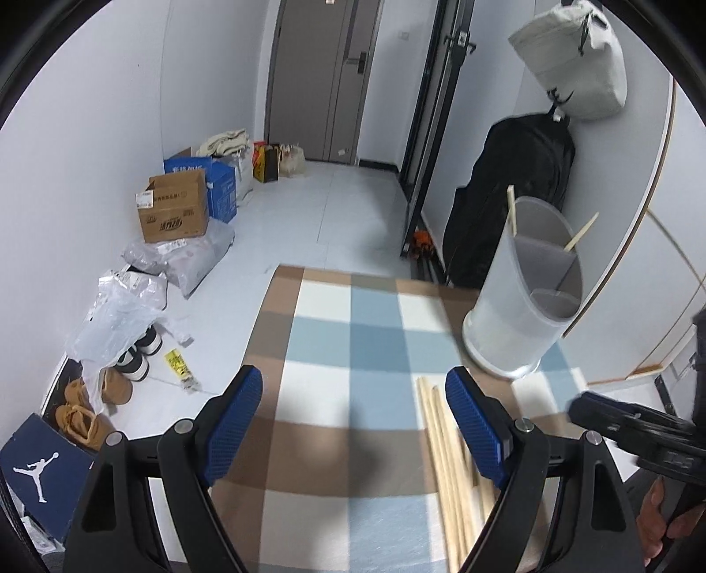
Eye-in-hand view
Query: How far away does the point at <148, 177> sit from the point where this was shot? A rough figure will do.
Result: 786 millimetres
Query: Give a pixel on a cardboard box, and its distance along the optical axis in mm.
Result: <174, 212>, 786 millimetres
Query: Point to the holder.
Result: <516, 318>
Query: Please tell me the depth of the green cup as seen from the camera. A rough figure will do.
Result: I don't see any green cup in this image.
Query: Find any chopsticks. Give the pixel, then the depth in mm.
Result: <446, 441>, 213 millimetres
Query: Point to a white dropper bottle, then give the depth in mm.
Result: I don't see any white dropper bottle in this image.
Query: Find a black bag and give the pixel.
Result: <521, 176>
